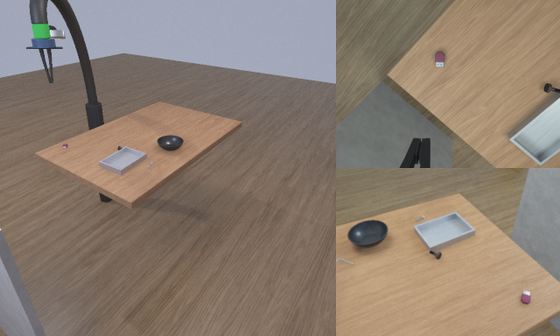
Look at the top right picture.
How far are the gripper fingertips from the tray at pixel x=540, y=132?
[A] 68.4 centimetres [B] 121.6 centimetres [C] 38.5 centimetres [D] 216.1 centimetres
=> [C] 38.5 centimetres
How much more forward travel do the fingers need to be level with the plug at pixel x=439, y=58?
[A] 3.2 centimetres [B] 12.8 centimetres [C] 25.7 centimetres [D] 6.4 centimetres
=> [C] 25.7 centimetres
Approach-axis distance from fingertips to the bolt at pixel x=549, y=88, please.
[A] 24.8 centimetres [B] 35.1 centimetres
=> [A] 24.8 centimetres
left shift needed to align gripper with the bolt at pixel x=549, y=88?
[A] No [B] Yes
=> [A] No
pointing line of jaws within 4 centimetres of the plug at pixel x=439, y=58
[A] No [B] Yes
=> [B] Yes
